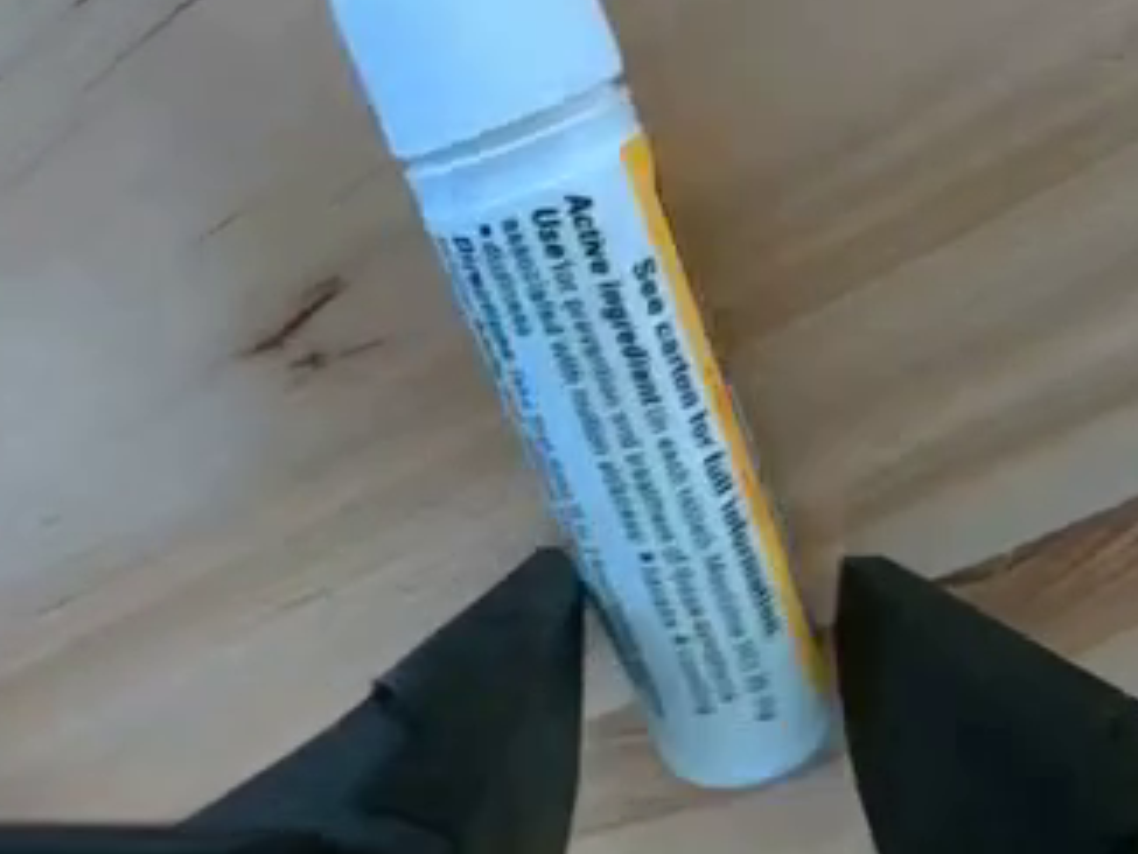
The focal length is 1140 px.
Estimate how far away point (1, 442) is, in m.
0.12
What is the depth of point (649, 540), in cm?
9.4
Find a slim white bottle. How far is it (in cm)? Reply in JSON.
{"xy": [474, 29], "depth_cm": 7.9}
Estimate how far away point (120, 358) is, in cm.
11.3
